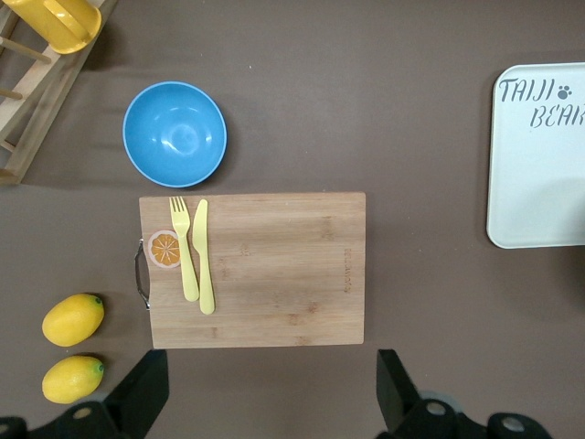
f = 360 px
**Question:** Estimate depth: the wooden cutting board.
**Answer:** 532 millimetres

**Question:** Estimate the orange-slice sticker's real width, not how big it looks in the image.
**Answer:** 46 millimetres

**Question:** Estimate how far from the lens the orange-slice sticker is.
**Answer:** 524 millimetres

